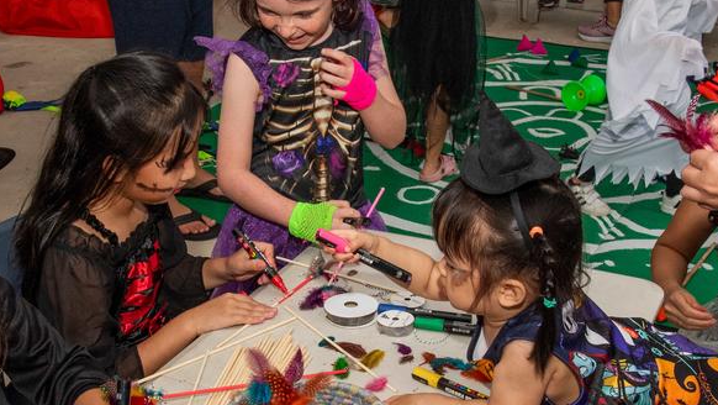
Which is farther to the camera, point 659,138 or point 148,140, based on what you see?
point 659,138

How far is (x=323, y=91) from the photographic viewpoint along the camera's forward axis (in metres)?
2.50

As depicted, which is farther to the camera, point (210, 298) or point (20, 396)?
point (210, 298)

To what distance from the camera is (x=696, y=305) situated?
244 cm

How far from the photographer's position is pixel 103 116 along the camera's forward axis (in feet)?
7.01

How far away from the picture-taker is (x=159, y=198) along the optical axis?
7.19 feet

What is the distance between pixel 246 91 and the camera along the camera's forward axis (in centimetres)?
244

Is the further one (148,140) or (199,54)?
(199,54)

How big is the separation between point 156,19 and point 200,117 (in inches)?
61.7

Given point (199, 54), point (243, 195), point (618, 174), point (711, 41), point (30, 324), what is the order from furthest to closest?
point (711, 41)
point (618, 174)
point (199, 54)
point (243, 195)
point (30, 324)

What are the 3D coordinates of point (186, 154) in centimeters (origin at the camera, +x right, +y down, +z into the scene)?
(-36, -10, 218)

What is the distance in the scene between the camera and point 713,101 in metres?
4.62

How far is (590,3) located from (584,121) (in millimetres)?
2743

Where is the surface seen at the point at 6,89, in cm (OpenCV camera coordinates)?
(-209, -67, 604)

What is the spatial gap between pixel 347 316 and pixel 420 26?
3.16 metres

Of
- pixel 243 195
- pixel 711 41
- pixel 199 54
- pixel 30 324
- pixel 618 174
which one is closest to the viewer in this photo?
pixel 30 324

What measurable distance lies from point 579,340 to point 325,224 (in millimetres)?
613

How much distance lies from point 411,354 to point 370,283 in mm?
289

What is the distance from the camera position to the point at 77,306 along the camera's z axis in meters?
2.14

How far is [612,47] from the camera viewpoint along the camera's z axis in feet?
15.6

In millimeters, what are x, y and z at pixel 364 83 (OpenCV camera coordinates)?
(12, -285, 2472)

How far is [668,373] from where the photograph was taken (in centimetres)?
194

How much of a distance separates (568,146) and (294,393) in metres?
3.86
